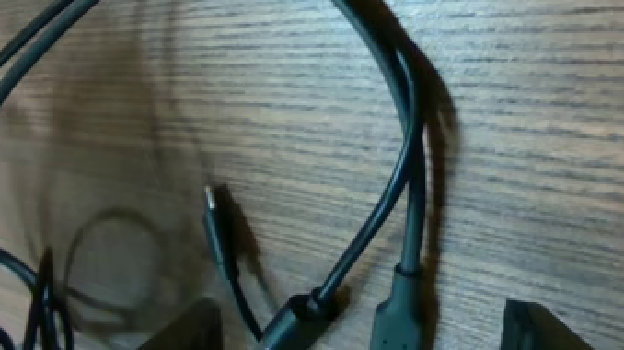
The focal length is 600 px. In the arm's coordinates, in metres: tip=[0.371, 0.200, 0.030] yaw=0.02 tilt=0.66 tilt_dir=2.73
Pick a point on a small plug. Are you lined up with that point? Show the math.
Small plug: pixel (306, 315)
Going straight down, the gripper lands at: (482, 245)
Gap right in the picture: about -0.045 m
Gap up in the picture: about -0.027 m
Picture right, in the arm's axes = (cos(yaw), sin(yaw)) = (cos(0.02), sin(0.02)) = (1.000, 0.020)
Picture up, in the arm's axes = (-sin(yaw), cos(yaw)) = (-0.020, 1.000)
Move = gap right * picture right + gap up * picture up = -0.045 * (1.000, 0.020) + (-0.027) * (-0.020, 1.000) = (-0.044, -0.028) m
New position = tip + move = (0.371, 0.200) + (-0.044, -0.028) = (0.327, 0.172) m
Distance to move = sqrt((-0.044)^2 + (-0.028)^2) = 0.052 m
Lined up (within 0.02 m)? 0.052 >= 0.02, so no
